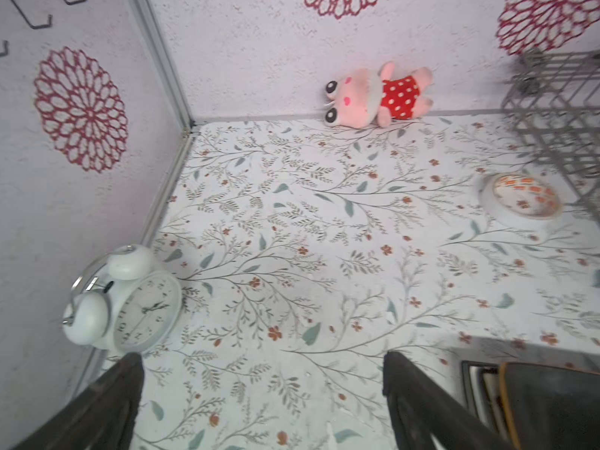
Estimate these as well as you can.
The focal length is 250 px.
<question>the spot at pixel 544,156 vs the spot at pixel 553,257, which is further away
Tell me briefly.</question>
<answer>The spot at pixel 544,156, I'd say.</answer>
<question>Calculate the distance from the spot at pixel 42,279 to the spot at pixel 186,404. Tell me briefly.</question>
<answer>About 250 mm, straight-line.</answer>
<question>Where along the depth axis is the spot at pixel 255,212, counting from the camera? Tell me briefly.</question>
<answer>About 458 mm.</answer>
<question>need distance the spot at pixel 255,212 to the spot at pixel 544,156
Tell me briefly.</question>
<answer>Straight line: 528 mm.</answer>
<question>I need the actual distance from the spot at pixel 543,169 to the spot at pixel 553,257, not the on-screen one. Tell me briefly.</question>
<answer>173 mm or so.</answer>
